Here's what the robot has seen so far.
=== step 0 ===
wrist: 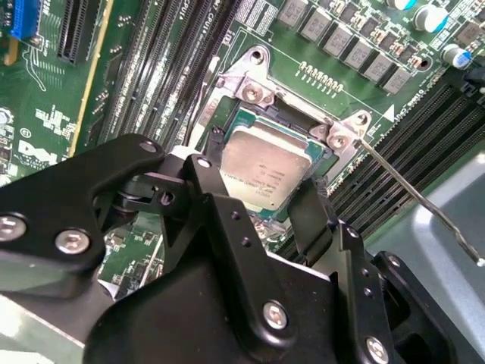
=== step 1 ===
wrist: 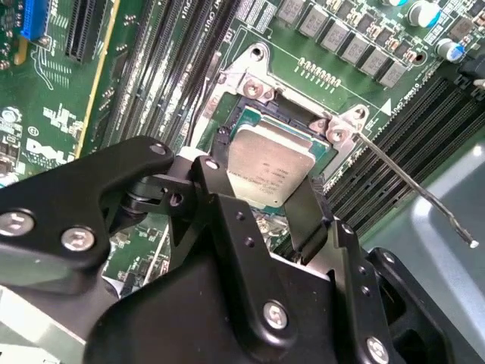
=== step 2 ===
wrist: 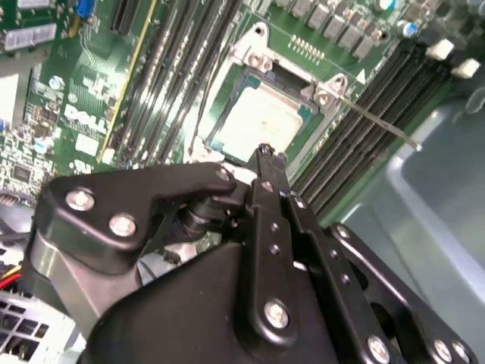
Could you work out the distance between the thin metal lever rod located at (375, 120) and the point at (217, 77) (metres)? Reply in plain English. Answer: Approximately 0.101 m.
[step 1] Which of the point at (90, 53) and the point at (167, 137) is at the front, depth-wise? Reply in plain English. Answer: The point at (90, 53) is closer to the camera.
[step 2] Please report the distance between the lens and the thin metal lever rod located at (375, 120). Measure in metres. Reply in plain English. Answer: About 0.185 m from the camera.
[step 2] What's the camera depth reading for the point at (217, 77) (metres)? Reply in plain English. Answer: 0.176 m.
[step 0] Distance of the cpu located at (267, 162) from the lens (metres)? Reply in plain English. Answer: The depth is 0.144 m.
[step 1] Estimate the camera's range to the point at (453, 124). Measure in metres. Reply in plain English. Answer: I'd estimate 0.142 m.
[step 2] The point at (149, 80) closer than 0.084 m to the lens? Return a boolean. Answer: False
